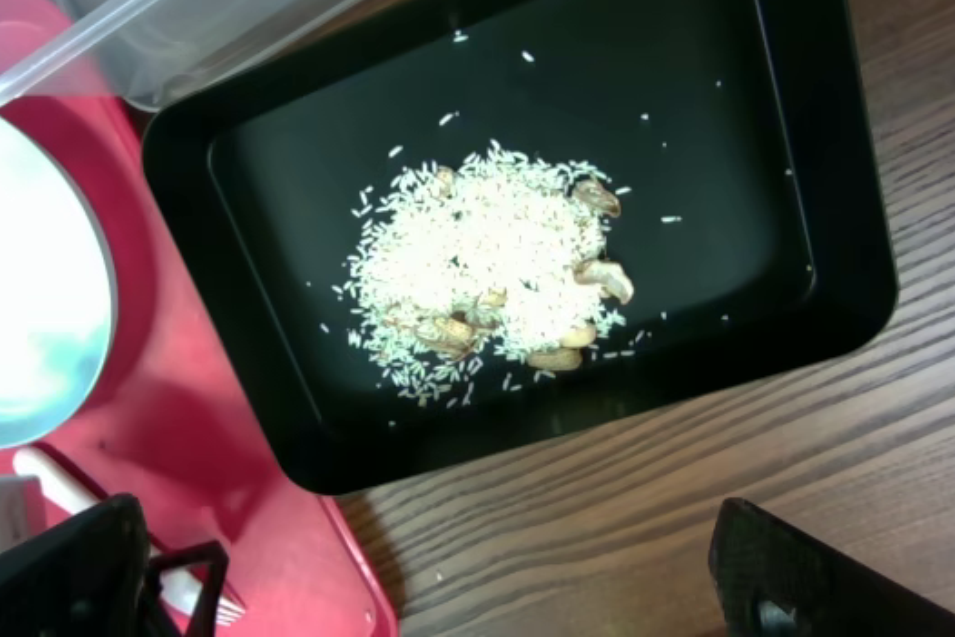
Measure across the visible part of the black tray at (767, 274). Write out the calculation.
True size ≈ 27.2 cm
Opposite edges: (201, 292), (865, 111)
Apparent size = sqrt((865 - 201)^2 + (292 - 111)^2) = 688 px
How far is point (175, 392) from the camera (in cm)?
31.4
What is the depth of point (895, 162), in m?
0.248
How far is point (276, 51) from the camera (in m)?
0.259
